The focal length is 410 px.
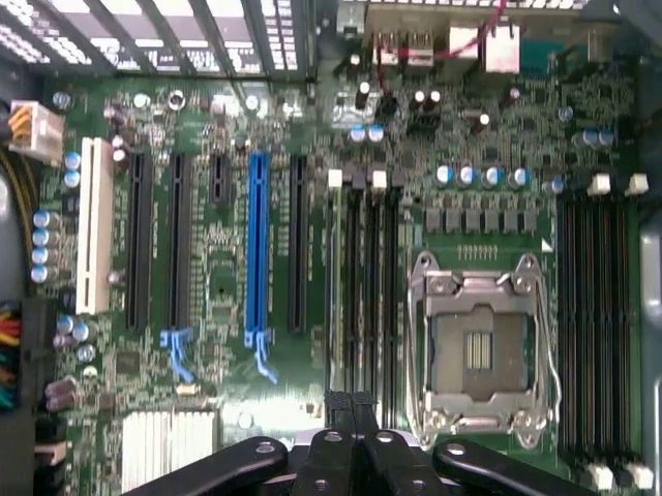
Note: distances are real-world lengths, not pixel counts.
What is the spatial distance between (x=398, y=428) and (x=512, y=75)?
18.6 centimetres

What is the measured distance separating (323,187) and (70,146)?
0.135 m

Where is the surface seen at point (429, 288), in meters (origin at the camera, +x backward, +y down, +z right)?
(-0.211, 0.019, 0.052)

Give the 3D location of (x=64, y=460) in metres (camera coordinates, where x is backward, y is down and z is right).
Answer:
(-0.206, 0.106, -0.136)

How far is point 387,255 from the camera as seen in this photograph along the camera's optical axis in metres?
0.214

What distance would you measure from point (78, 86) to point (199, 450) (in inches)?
7.83

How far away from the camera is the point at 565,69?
219 millimetres

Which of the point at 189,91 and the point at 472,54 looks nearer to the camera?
the point at 472,54

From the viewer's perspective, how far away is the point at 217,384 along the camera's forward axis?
0.689 feet

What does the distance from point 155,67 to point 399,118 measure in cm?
12.9

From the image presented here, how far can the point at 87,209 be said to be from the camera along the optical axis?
0.649ft

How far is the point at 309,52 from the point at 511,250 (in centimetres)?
14.5

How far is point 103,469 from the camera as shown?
20.6 cm

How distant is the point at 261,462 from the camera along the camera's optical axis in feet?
0.283

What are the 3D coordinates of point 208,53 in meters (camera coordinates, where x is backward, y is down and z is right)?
(-0.192, -0.095, -0.058)

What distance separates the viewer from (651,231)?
21.7 centimetres

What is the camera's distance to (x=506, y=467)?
8.7 cm

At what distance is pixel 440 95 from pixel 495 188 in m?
0.059

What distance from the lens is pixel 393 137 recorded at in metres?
0.219

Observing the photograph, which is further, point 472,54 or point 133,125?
point 133,125
